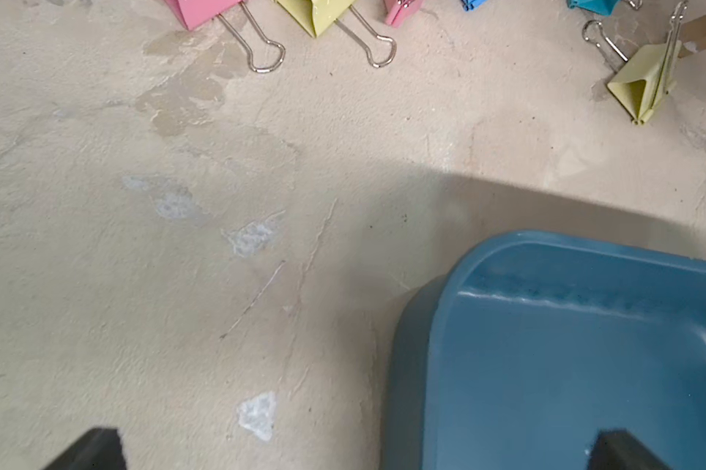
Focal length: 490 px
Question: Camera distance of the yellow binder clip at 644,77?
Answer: 32.3 cm

